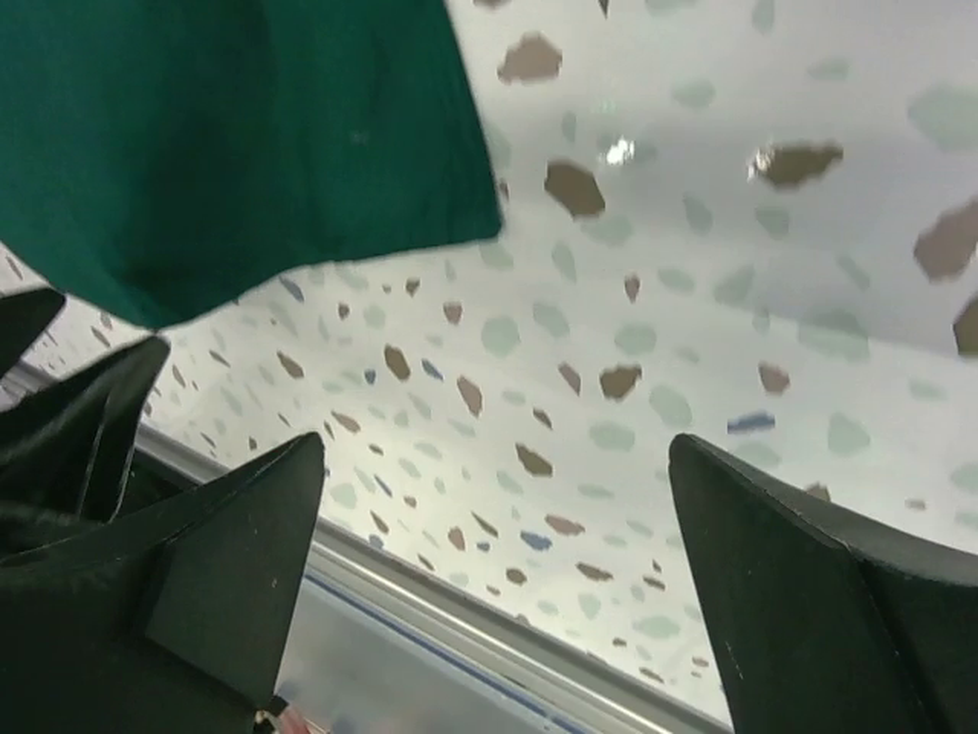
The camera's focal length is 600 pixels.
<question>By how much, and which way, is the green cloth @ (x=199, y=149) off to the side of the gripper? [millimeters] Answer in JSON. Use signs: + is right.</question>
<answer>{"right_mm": -115}</answer>
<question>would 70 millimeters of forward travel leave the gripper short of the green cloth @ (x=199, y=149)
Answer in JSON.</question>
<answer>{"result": true}</answer>
